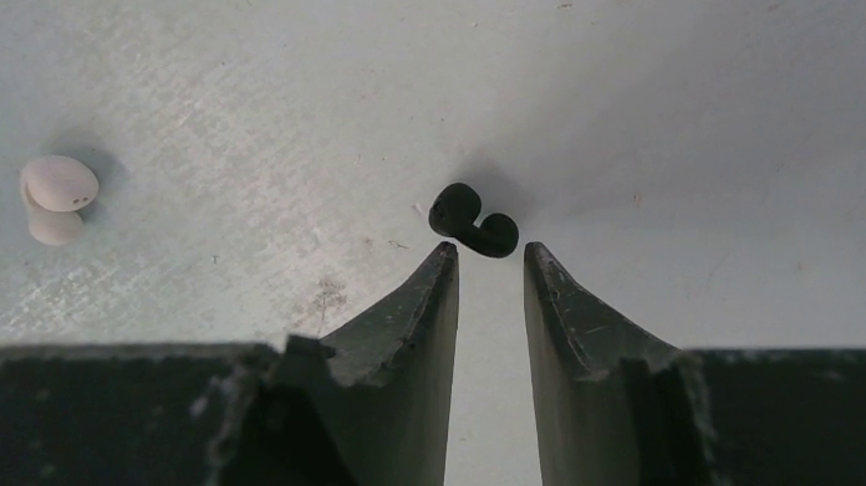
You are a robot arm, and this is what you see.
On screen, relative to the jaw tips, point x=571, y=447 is lower.
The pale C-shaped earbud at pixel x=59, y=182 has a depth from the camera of 0.153 metres.
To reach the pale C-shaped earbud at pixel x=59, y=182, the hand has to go left.
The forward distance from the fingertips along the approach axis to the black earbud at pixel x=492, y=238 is 0.007 metres.
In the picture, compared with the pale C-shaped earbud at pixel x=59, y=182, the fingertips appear lower.
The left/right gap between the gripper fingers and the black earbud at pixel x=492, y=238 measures 0.001 metres to the right.
